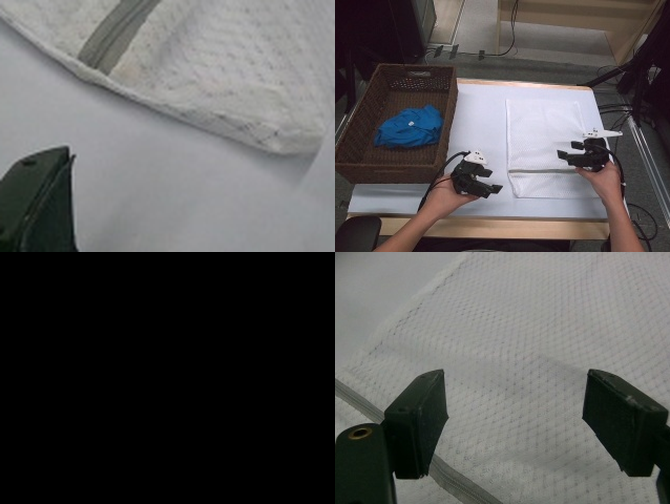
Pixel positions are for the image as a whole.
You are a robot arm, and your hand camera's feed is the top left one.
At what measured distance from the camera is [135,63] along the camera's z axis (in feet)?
0.57

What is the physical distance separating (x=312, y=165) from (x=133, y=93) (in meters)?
0.07

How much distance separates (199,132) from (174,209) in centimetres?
2.9

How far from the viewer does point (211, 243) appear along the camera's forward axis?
152mm

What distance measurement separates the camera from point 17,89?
15.9 centimetres

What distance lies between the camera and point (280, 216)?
0.536 feet

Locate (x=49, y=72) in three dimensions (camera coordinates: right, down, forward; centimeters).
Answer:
(-3.8, -1.7, 16.5)

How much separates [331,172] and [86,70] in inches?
3.62

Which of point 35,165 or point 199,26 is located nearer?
point 35,165

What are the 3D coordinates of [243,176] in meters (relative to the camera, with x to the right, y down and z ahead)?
(0.025, 0.017, 0.166)

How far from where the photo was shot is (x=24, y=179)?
0.288 feet

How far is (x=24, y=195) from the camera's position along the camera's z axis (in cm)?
8.2

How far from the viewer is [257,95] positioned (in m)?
0.18

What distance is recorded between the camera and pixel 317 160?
17.9 cm

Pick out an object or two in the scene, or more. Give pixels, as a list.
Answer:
- mesh bag [179,5]

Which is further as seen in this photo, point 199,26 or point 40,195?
point 199,26

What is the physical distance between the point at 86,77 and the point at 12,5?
35mm

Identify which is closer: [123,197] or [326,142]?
[123,197]
